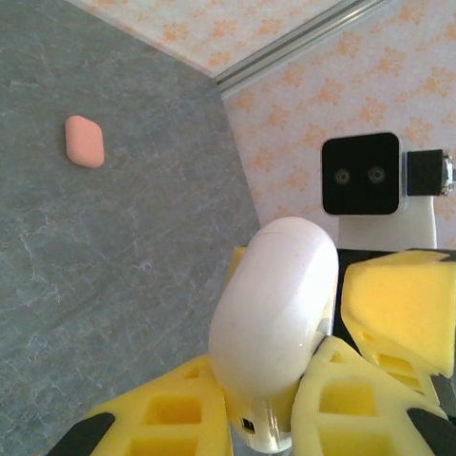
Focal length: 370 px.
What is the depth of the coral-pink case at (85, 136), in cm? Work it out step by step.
Actual size ≈ 5.8 cm
Edge pixels: (85, 118), (85, 166)
Apparent size = 166 − 118 = 48 px
Distance from the camera = focal length × actual size ÷ apparent size = 370 × 5.8 ÷ 48 = 44.7 cm
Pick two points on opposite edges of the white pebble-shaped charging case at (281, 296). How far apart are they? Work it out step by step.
Actual size ≈ 4.6 cm
Edge pixels: (236, 425), (309, 221)
Apparent size = √((309 − 236)² + (425 − 221)²) = 217 px
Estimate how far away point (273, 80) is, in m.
0.813
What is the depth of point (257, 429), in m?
0.072
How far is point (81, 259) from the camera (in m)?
0.400
